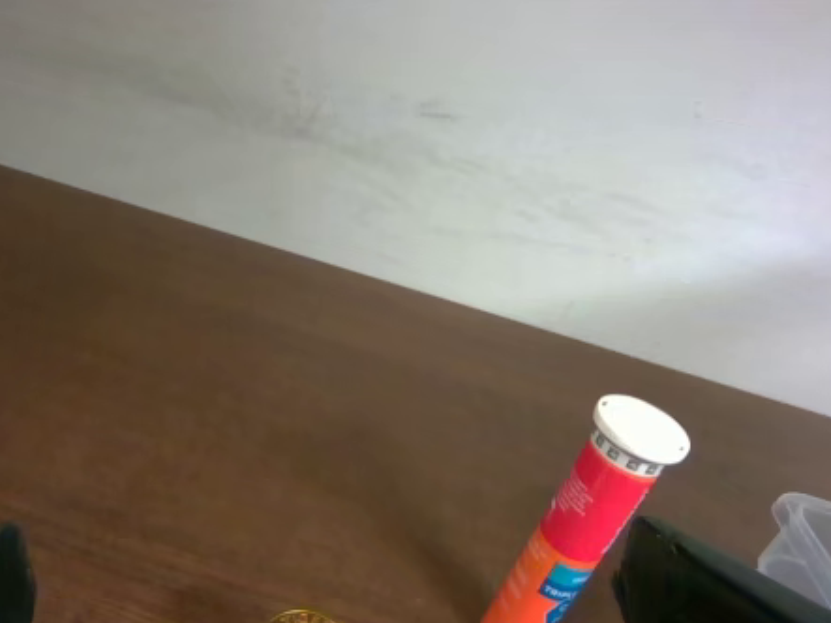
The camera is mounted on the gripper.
how far do I still have to push forward to be even with the white cap
=> Approx. 4.3 inches.
Is the white cap sitting left or right of the fingertips?
=> That's right.
